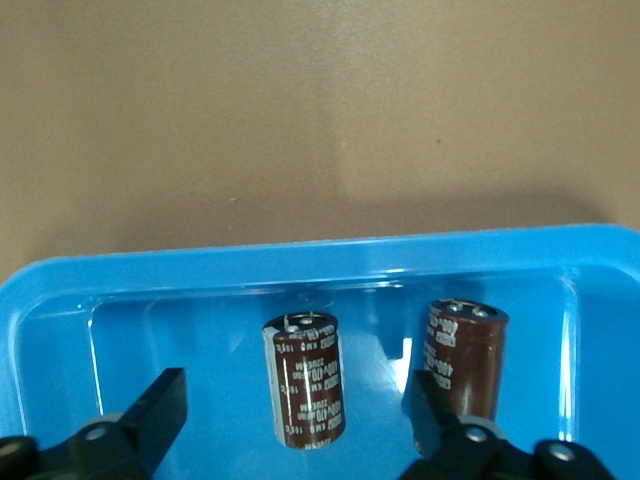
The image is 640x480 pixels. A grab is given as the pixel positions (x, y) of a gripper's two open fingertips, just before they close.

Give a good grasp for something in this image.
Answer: [[250, 369], [367, 361]]

